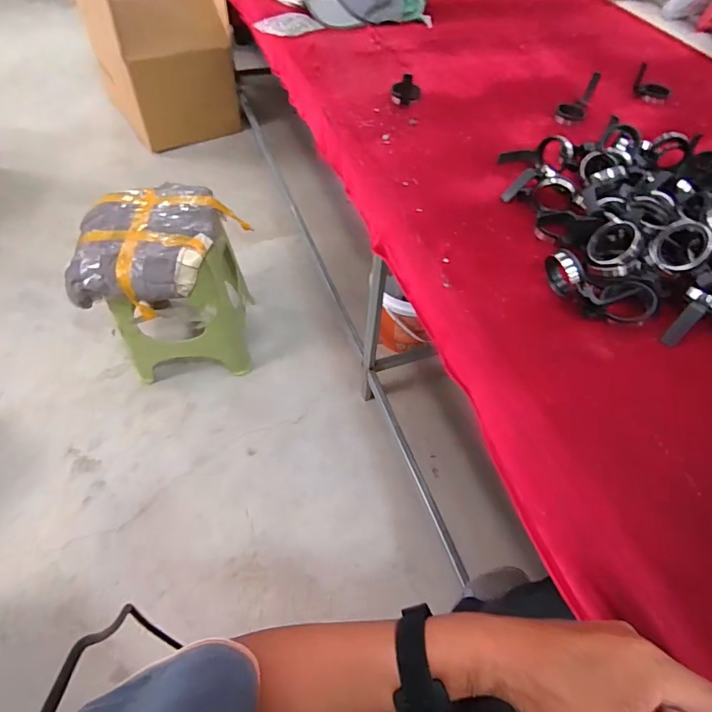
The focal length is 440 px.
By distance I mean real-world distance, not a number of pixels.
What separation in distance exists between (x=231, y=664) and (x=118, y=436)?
1.091 metres

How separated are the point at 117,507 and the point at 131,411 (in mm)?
266

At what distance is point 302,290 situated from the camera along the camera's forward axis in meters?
1.489

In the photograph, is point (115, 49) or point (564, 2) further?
point (115, 49)

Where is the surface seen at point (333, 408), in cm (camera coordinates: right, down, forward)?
(-6.2, 14.9, 125.8)

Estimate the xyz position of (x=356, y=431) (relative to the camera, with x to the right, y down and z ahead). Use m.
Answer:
(0.002, 0.209, 1.215)

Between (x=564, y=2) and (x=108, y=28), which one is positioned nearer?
(x=564, y=2)

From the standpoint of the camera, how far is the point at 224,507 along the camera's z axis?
1112mm

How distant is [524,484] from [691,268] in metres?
0.385

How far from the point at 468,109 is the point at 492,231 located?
38.1 cm

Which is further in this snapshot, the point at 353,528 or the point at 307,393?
the point at 307,393

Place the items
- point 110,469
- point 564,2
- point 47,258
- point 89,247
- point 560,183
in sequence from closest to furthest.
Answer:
point 560,183 < point 89,247 < point 110,469 < point 564,2 < point 47,258

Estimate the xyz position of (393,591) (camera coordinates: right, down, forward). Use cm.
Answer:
(8.6, 54.2, 101.4)

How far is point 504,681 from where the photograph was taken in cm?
27.8

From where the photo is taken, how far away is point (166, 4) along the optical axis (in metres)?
1.613

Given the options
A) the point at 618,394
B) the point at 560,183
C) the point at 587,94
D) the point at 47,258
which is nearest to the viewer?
the point at 618,394

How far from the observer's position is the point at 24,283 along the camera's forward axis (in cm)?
146.1

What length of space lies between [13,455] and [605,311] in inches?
54.35

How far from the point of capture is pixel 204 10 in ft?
5.453

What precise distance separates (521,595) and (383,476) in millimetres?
554

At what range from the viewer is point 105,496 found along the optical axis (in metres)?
1.116

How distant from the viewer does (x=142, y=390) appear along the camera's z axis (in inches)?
50.83

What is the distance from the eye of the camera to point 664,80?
1.062m
